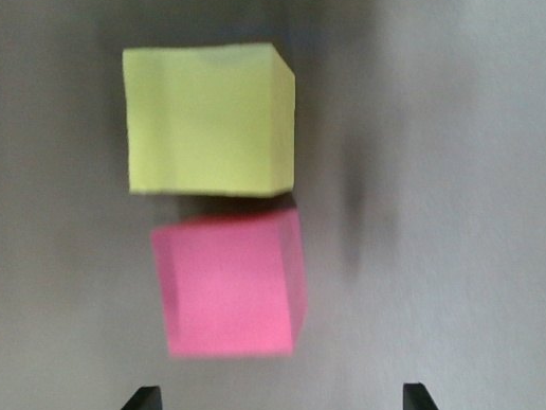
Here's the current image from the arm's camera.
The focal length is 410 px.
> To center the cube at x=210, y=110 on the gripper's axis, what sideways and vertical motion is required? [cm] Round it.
left: 3 / up: 11
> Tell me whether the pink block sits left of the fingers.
Yes
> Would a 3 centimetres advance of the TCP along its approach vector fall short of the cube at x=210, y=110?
No
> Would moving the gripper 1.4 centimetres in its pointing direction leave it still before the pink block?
Yes
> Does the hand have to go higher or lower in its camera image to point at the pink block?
up
